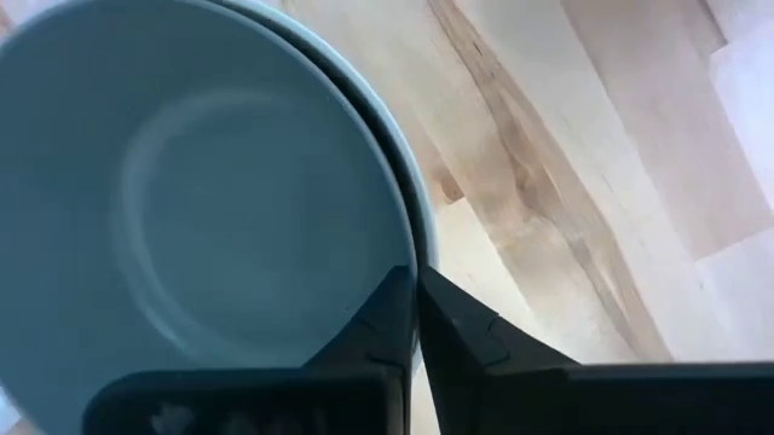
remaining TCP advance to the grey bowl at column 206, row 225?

Looking down the gripper's axis, the fingertips are behind the grey bowl at column 206, row 225 by 5.2 centimeters.

